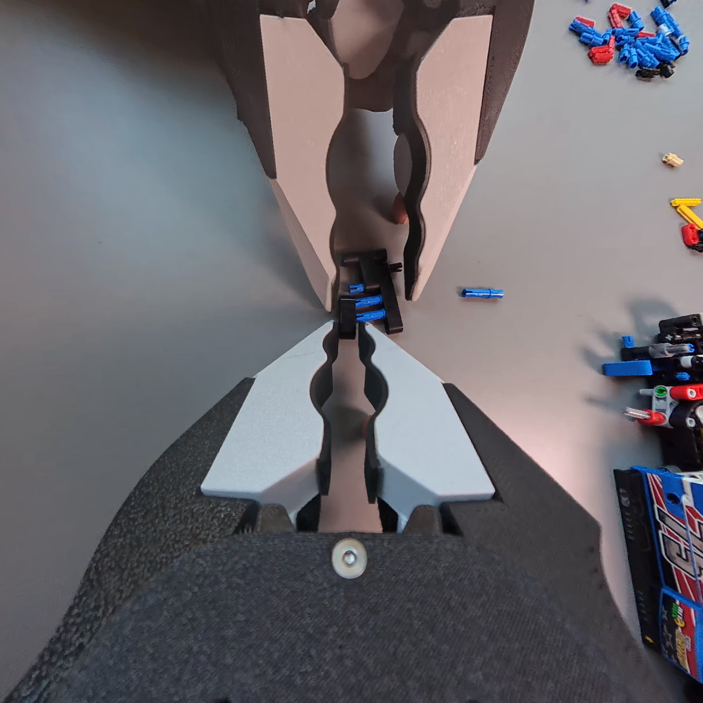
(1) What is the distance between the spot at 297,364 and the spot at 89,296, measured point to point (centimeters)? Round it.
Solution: 11 cm
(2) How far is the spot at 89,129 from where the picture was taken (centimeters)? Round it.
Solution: 14 cm
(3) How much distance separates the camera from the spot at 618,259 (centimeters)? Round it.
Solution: 20 cm
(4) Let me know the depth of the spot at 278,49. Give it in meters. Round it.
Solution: 0.09 m
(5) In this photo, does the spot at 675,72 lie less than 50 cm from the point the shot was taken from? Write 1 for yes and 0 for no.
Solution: 1
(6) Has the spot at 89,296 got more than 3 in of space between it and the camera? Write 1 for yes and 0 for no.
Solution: 1
